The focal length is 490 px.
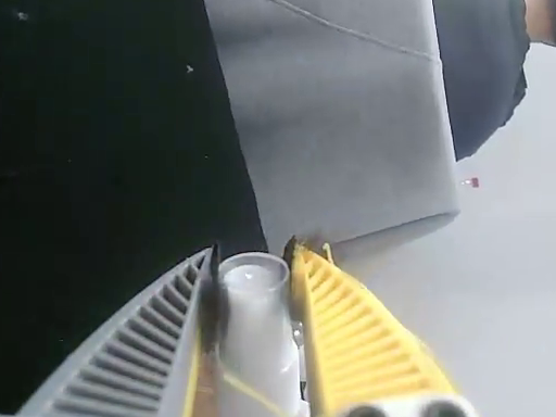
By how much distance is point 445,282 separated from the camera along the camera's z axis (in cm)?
156.6

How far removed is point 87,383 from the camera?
0.084 metres

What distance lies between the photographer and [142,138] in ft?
1.195

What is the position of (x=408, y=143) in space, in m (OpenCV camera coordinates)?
(0.158, -0.078, 0.592)

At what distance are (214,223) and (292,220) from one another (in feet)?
0.774

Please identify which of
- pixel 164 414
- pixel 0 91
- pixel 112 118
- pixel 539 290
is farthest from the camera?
pixel 539 290

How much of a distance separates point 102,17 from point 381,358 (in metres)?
0.334

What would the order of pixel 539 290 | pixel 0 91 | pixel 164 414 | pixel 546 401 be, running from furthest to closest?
1. pixel 539 290
2. pixel 546 401
3. pixel 0 91
4. pixel 164 414

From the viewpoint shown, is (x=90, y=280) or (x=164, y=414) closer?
(x=164, y=414)

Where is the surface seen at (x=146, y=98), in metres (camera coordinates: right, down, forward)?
(-0.100, -0.084, 0.375)

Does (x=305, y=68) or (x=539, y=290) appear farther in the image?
(x=539, y=290)

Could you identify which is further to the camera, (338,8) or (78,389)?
(338,8)

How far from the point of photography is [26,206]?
267mm

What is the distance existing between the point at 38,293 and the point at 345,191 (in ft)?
1.415

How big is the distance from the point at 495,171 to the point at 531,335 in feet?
1.780

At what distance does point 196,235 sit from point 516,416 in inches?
41.48

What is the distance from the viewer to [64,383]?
0.082 metres

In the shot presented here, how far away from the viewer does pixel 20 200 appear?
0.264 metres

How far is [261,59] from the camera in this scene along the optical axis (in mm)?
572

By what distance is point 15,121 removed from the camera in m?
0.268

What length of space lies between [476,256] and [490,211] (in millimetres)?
164

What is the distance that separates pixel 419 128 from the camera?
0.582 metres

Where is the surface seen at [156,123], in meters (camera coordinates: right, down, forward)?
(-0.094, -0.066, 0.383)
